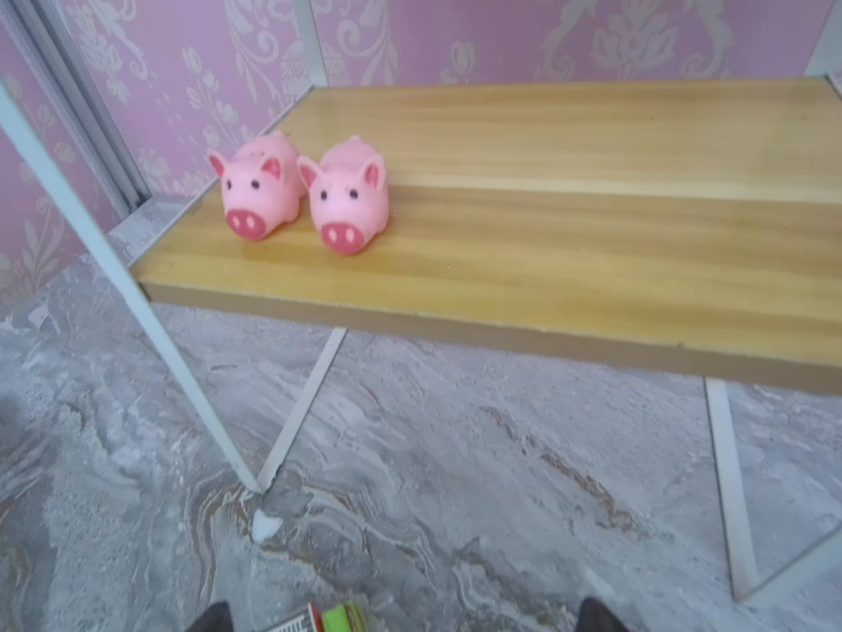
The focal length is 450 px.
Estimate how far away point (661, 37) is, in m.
0.332
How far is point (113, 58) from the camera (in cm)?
51.3
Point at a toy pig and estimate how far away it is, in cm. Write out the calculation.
Location: (346, 182)
Edge pixels: (336, 145), (363, 246)
Size in the image = √((363 - 336)² + (246 - 145)²) = 105 px
Actual size ≈ 4.1 cm
Distance = focal length · actual size / size in the image = 450 · 4.1 / 105 = 17.6 cm
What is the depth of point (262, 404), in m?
0.351
